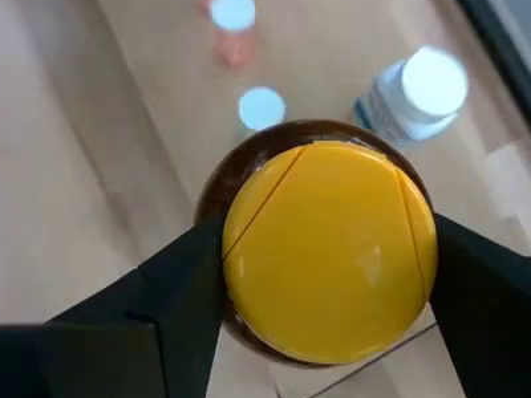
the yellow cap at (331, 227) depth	0.09 meters
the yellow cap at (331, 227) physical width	0.05 meters
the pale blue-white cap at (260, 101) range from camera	0.25 meters
